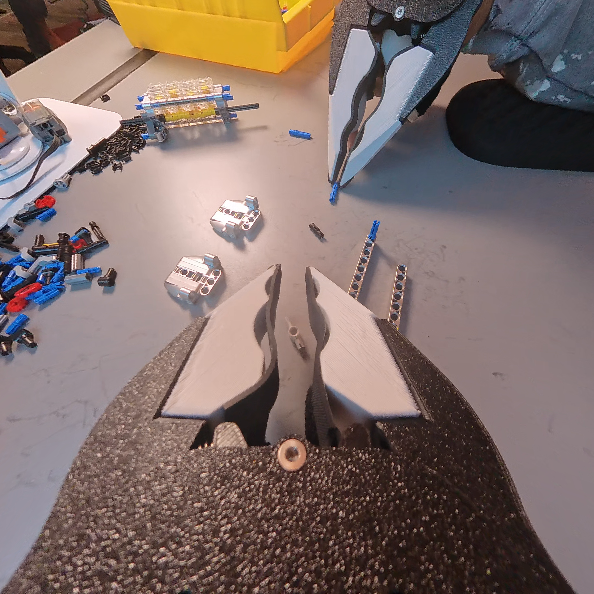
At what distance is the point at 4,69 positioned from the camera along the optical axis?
1.678 metres

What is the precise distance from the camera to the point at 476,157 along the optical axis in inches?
9.54

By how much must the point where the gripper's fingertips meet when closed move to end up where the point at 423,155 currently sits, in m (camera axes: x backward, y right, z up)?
(-0.098, 0.128, 0.128)

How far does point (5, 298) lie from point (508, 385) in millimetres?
357

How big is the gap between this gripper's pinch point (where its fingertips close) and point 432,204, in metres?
0.154

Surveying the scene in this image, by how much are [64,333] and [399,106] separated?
29.8cm

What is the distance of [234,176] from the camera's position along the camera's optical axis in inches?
9.81

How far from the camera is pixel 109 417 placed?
0.207 feet

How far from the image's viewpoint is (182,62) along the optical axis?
0.364 meters

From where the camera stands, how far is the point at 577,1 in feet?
0.634

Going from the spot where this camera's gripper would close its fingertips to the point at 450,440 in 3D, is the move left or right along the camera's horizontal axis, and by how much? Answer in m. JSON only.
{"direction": "right", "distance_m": 0.036}

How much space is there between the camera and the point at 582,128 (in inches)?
8.88

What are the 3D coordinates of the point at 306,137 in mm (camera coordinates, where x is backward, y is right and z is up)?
(-269, 11, 173)

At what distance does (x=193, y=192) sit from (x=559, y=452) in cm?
32.3

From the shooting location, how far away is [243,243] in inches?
8.30

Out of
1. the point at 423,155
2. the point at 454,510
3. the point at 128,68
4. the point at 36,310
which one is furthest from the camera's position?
the point at 128,68

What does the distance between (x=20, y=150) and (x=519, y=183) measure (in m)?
0.498

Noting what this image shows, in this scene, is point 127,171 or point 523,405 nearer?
point 523,405

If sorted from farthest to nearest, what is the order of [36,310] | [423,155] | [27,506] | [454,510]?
[423,155] → [36,310] → [27,506] → [454,510]

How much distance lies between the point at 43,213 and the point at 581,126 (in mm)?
496

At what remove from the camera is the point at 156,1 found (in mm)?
320

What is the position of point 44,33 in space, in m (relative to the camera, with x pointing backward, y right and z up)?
(-1.425, -1.443, 1.506)

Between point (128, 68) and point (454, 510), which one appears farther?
point (128, 68)

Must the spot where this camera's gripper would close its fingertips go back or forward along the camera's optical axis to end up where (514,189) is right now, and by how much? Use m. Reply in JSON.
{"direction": "forward", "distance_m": 0.072}

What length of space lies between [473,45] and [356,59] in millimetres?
134

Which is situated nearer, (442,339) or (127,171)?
(442,339)

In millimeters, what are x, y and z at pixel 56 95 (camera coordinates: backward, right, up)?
(-337, -326, 273)
